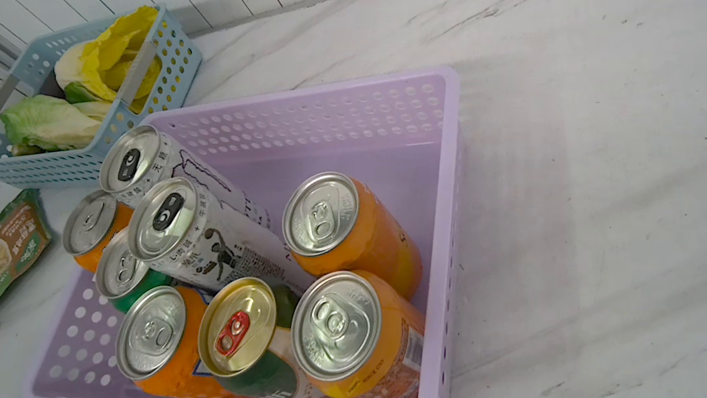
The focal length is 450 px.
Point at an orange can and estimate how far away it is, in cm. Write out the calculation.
Position in the image: (357, 326)
Opposite edges: (292, 333), (423, 346)
Apparent span = √((423 - 292)² + (346 - 333)²) = 132 px
True span ≈ 7.5 cm
Distance from the camera = focal length · true span / apparent span = 450 · 7.5 / 132 = 25.6 cm
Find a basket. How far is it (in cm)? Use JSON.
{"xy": [375, 129], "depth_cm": 41.9}
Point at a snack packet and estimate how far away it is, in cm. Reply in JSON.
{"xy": [2, 253], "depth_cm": 57.0}
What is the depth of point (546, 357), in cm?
30.3
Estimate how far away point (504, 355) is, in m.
0.313
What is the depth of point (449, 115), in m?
0.324
